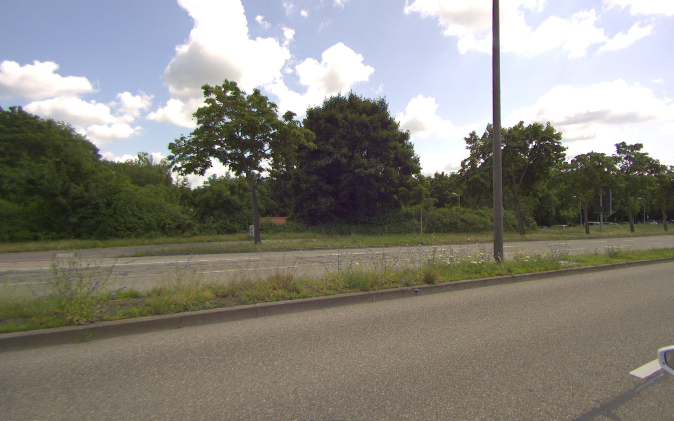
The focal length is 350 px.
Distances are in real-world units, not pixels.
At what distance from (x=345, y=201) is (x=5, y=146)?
31300 mm

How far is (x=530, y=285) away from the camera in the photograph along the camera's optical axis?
291 inches

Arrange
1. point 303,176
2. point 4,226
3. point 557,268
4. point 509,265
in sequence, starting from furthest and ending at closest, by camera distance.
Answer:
point 303,176 → point 4,226 → point 557,268 → point 509,265

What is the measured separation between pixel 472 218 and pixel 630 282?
30167 mm

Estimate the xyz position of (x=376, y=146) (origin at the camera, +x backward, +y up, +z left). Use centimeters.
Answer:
(-2939, 543, -315)

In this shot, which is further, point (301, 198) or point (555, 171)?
point (555, 171)

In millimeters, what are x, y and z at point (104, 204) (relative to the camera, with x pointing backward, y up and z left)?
(-21688, 530, 14784)

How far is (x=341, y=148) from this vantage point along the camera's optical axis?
27766mm

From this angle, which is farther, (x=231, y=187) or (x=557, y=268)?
(x=231, y=187)

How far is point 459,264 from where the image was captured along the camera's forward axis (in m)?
8.00

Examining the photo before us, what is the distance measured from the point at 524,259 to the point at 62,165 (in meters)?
25.2

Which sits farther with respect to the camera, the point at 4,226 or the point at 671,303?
the point at 4,226

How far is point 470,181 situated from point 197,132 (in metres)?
22.3

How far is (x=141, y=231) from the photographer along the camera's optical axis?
22.5 meters

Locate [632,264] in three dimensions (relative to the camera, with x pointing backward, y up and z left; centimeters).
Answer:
(-1078, -154, -914)

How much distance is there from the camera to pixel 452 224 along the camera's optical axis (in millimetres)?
35274

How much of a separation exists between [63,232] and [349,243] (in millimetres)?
17316

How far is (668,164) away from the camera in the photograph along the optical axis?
4839 centimetres

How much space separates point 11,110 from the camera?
3284 cm

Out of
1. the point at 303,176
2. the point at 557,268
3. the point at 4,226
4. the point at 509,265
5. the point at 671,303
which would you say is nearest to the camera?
the point at 671,303

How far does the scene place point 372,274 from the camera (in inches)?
258

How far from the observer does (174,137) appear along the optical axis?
19.5 meters

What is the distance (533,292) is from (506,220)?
36480 mm
